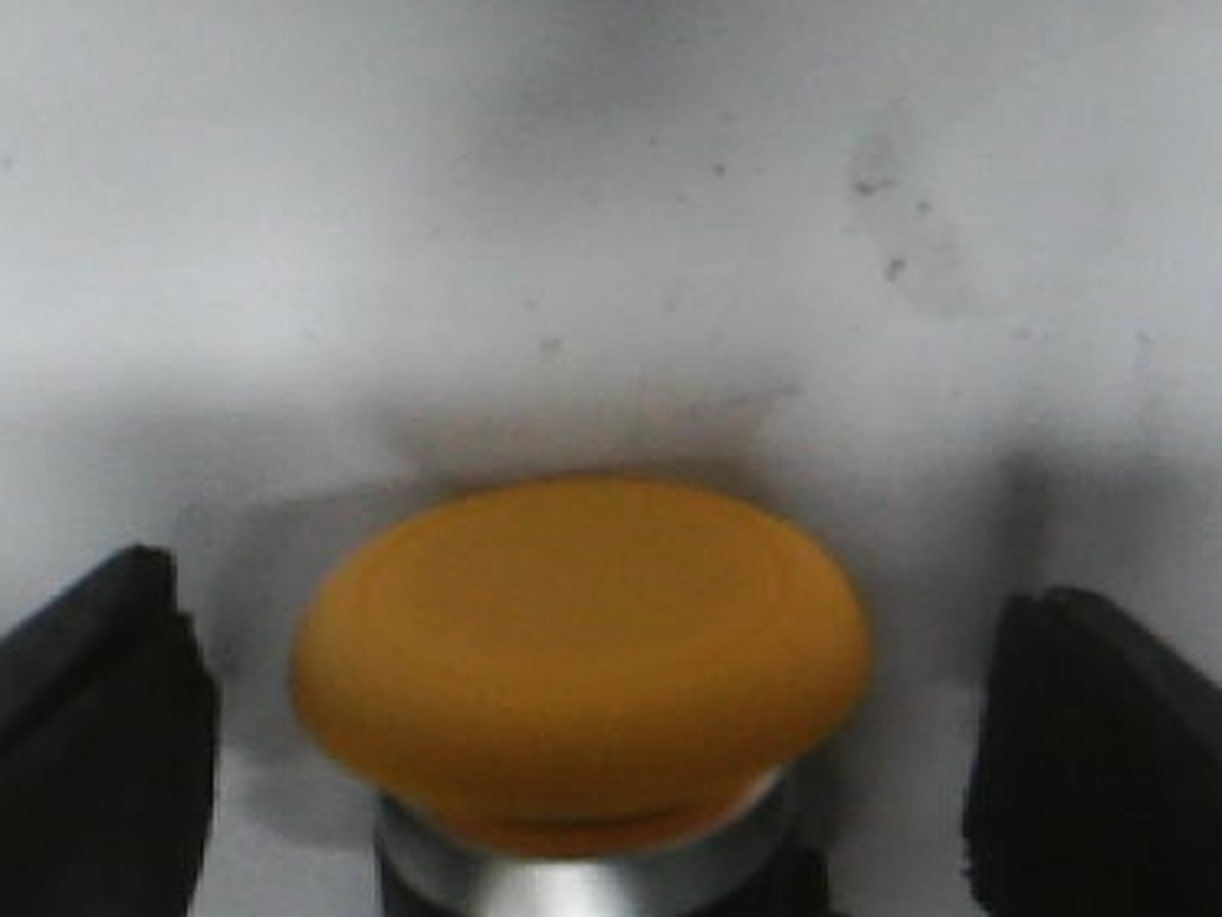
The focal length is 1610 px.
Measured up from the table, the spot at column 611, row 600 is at 0.021 meters.
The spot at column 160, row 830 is 0.021 meters above the table.
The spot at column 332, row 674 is 0.024 meters above the table.
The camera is 0.121 meters above the table.
